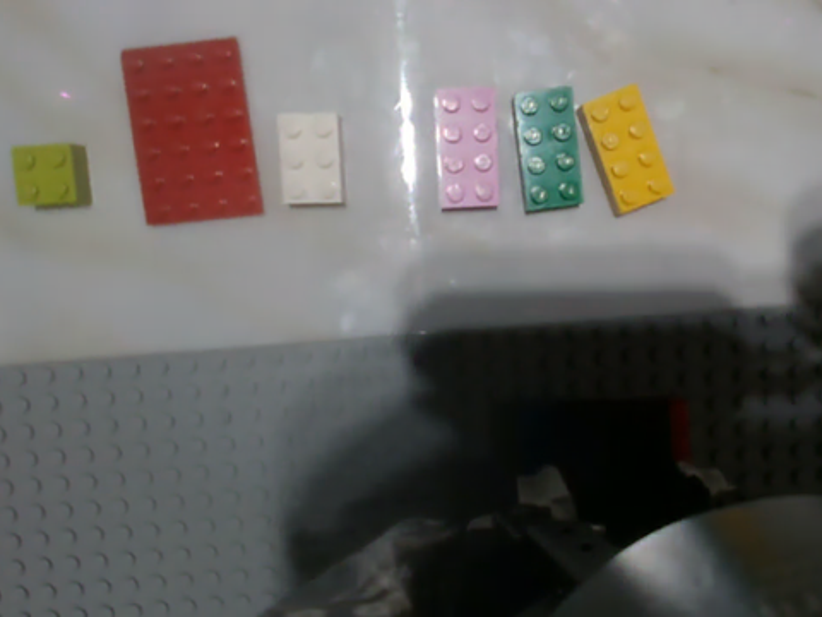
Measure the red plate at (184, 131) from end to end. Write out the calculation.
Physical size ≈ 4.8 cm
Endpoints: (178, 43), (205, 220)
Apparent size = sqrt((205 - 178)^2 + (220 - 43)^2) = 179 px
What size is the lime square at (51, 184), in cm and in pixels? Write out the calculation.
Physical size ≈ 1.7 cm
Endpoints: (49, 143), (53, 207)
Apparent size = sqrt((53 - 49)^2 + (207 - 143)^2) = 64 px
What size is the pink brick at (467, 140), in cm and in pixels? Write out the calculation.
Physical size ≈ 3.2 cm
Endpoints: (465, 87), (470, 207)
Apparent size = sqrt((470 - 465)^2 + (207 - 87)^2) = 120 px
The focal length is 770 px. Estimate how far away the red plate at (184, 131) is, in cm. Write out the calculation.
Distance = focal length * physical size / apparent size = 770 * 4.8 / 179 = 20.6 cm
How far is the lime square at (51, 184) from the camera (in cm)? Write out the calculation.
Distance = focal length * physical size / apparent size = 770 * 1.7 / 64 = 20.5 cm
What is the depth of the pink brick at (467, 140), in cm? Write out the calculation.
Distance = focal length * physical size / apparent size = 770 * 3.2 / 120 = 20.5 cm
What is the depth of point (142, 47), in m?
0.213
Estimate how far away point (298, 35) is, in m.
0.215
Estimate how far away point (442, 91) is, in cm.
21.1
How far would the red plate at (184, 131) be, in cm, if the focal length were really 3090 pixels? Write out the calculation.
Distance = focal length * physical size / apparent size = 3090 * 4.8 / 179 = 82.9 cm
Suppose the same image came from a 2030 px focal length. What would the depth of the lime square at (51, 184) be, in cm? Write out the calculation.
Distance = focal length * physical size / apparent size = 2030 * 1.7 / 64 = 53.9 cm
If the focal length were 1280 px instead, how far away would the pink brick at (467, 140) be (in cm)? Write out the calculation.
Distance = focal length * physical size / apparent size = 1280 * 3.2 / 120 = 34.1 cm
